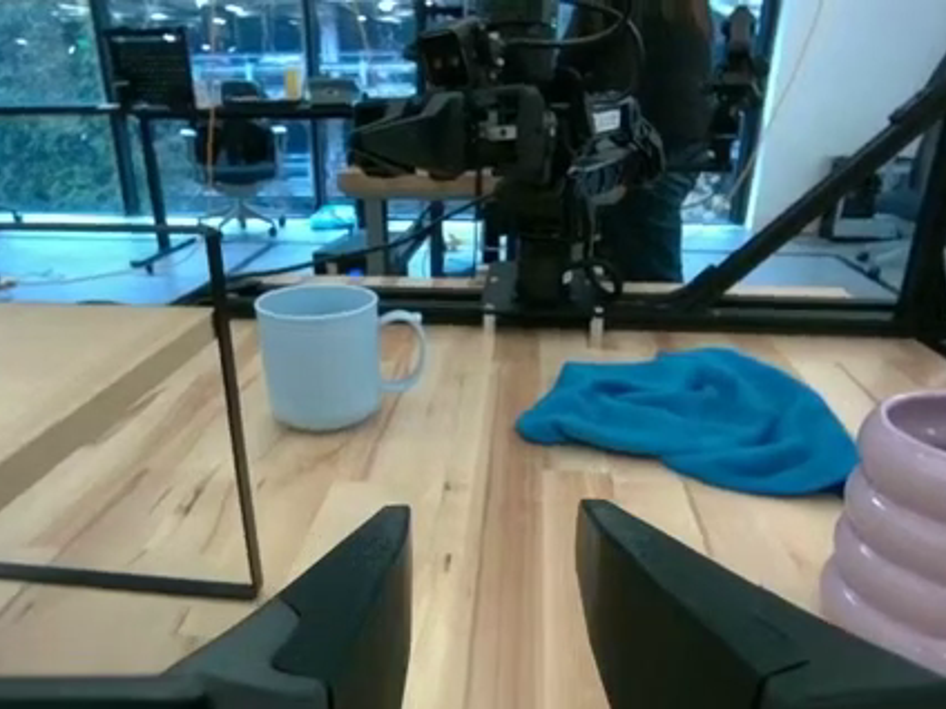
What is the lateral distance, with direction, from the gripper tips to the bright light blue mug? Roughly is fine.
Answer:
Should be 8 cm left.
How far away from the viewer does the bright light blue mug sit? Roughly is fine.
Answer:
Looks like 49 cm.
